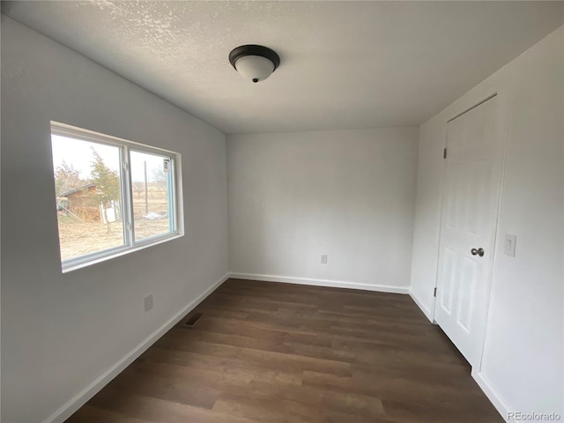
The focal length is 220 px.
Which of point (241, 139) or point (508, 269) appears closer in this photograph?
point (508, 269)

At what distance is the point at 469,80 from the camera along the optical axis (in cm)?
171

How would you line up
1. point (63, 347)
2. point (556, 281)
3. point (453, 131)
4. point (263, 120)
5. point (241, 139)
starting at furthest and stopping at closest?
point (241, 139) > point (263, 120) > point (453, 131) > point (63, 347) > point (556, 281)

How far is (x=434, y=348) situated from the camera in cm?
204

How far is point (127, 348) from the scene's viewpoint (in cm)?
183

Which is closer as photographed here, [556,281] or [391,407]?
[556,281]

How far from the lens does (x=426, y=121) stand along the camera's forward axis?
106 inches

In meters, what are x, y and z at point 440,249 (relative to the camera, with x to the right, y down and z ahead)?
(1.65, 0.40, 2.34)

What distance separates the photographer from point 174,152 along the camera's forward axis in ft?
7.64

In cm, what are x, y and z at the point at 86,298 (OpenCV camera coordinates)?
(-131, 58, 150)

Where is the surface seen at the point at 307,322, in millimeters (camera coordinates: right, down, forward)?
(280, 1203, 2424)

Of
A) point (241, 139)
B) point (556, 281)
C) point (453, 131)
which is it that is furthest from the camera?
point (241, 139)

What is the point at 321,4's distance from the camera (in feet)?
3.33

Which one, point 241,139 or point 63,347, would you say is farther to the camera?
point 241,139

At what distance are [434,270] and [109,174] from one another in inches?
127

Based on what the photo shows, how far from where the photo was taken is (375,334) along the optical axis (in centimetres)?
224

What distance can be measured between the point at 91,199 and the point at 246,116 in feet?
5.61

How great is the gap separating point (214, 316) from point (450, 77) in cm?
308

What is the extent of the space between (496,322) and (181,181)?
2912mm

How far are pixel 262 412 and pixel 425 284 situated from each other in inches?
88.3

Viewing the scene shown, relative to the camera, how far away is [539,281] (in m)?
1.21

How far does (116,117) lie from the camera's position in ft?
5.49

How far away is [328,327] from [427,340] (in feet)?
3.07
